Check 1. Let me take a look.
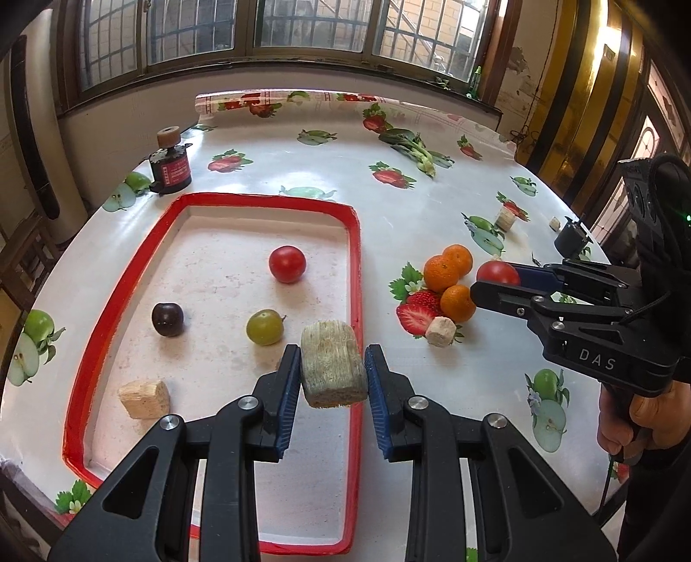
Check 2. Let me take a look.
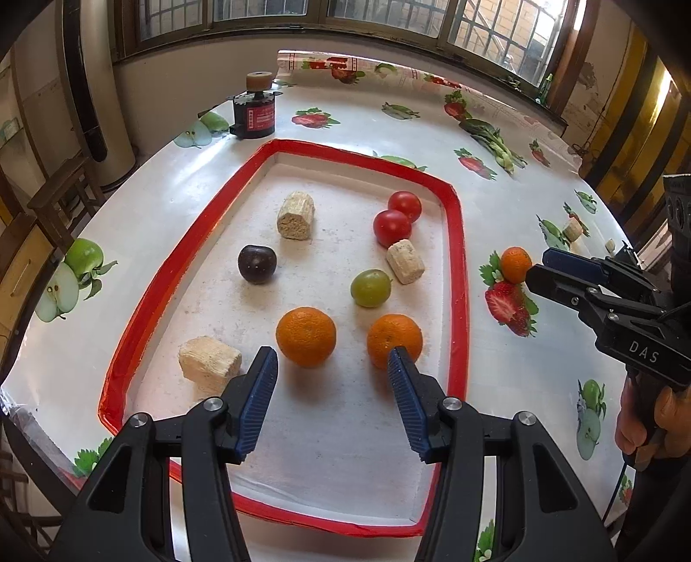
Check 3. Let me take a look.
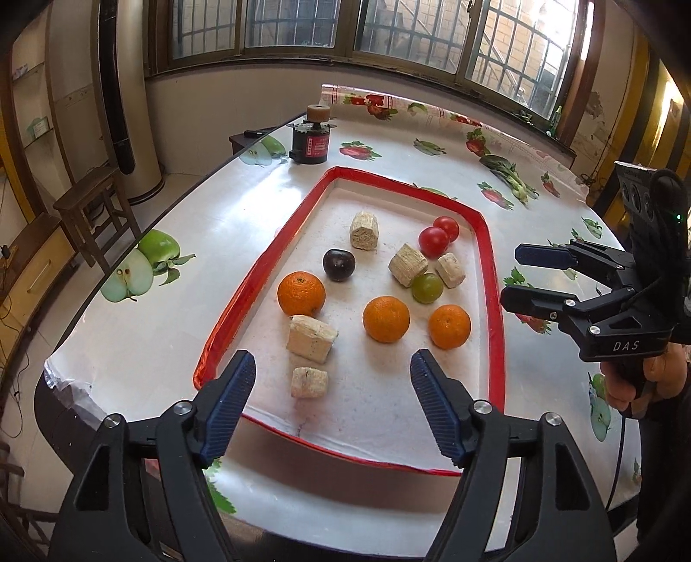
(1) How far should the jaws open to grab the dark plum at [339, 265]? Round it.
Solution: 3 centimetres
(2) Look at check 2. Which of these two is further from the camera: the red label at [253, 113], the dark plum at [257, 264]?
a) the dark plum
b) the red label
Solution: b
